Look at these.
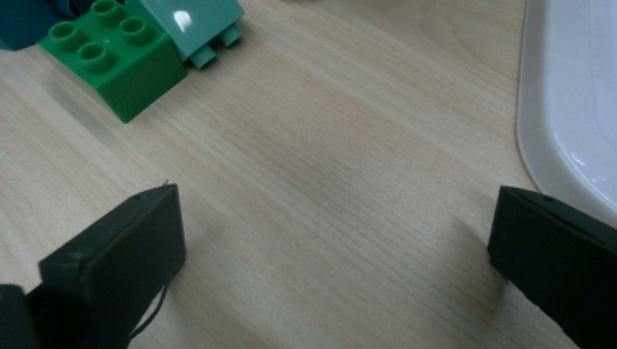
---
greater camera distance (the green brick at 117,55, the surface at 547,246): The green brick at 117,55
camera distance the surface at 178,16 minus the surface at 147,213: 4.7 cm
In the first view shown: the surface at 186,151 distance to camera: 11.3 cm
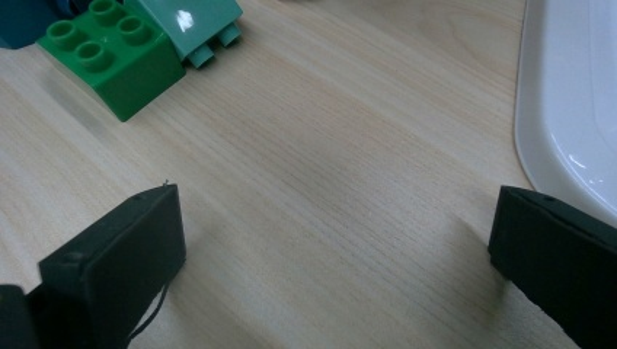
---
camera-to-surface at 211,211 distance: 10.3 cm
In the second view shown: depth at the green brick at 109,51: 10.6 cm
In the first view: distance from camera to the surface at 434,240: 9.9 cm
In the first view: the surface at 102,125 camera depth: 11.8 cm
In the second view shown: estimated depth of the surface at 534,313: 8.9 cm
